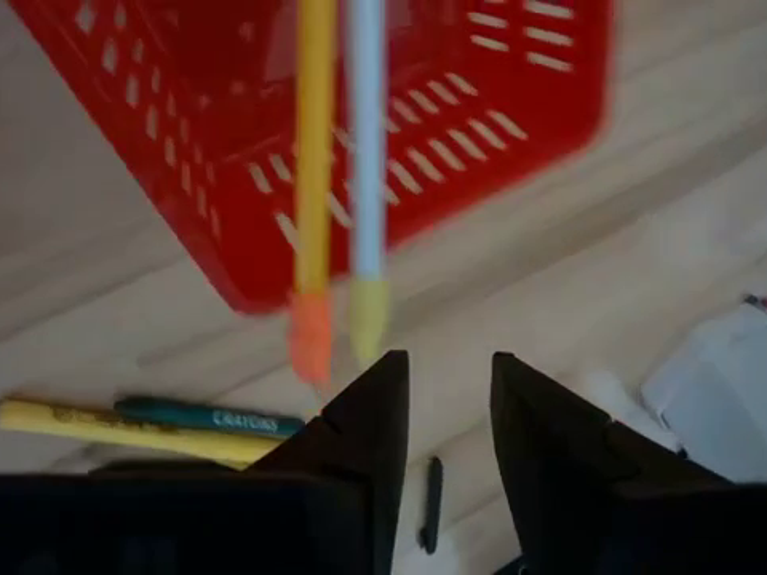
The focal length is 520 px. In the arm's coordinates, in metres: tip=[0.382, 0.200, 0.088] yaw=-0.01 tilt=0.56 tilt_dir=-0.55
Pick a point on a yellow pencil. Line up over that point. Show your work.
Yellow pencil: pixel (26, 416)
Going straight down, the gripper lands at: (305, 202)
Gap right in the picture: about -0.106 m
Gap up in the picture: about -0.054 m
Picture right, in the arm's axes = (cos(yaw), sin(yaw)) = (cos(-0.01), sin(-0.01)) = (1.000, -0.010)
Picture up, in the arm's axes = (-sin(yaw), cos(yaw)) = (0.010, 1.000)
Move = gap right * picture right + gap up * picture up = -0.106 * (1.000, -0.010) + (-0.054) * (0.010, 1.000) = (-0.107, -0.053) m
Target = tip + move = (0.382, 0.200) + (-0.107, -0.053) = (0.275, 0.147) m
Length of the move = sqrt((-0.107)^2 + (-0.053)^2) = 0.119 m
Lined up already (within 0.02 m)? 0.119 >= 0.02, so no
